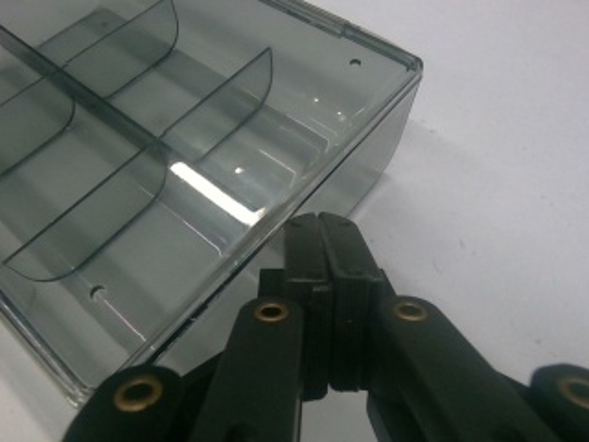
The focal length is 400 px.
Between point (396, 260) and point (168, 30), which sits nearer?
point (396, 260)

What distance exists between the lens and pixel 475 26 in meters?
0.204

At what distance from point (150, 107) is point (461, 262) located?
141 mm

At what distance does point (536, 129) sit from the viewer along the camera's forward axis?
0.560 ft

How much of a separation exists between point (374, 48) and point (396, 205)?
0.186ft

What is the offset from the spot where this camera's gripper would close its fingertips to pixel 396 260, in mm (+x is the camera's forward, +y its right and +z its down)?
(28, 32, 7)

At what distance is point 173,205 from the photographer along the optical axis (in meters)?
0.148

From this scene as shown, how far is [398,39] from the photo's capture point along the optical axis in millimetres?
199

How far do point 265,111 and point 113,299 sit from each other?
0.096 meters

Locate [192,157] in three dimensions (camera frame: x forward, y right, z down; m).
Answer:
(0.159, -0.041, -0.025)

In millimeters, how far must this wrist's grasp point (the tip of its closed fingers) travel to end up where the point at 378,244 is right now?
41

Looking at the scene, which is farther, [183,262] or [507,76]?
[507,76]

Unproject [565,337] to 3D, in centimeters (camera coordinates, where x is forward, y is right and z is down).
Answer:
(12.8, 8.4, 3.6)

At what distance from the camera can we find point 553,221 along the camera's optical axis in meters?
0.149

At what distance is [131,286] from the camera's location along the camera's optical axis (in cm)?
13.3

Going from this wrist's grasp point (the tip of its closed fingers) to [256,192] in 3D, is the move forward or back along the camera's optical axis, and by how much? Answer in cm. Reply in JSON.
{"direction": "forward", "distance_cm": 3.8}

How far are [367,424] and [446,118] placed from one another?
12.5cm

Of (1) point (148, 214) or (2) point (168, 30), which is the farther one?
(2) point (168, 30)

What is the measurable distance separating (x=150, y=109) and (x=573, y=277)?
0.175 meters

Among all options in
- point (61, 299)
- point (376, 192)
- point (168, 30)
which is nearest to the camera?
point (61, 299)

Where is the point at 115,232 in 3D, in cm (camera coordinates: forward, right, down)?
(14.2, -6.6, 0.4)

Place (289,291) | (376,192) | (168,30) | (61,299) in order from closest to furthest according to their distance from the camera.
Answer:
(289,291), (61,299), (376,192), (168,30)

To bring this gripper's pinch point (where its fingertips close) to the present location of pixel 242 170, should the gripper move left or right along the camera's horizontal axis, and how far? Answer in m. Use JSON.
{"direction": "left", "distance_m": 0.024}

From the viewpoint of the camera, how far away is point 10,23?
0.209 meters

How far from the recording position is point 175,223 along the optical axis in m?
0.144

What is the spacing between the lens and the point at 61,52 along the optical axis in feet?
0.635

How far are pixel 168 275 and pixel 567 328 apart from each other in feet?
0.427
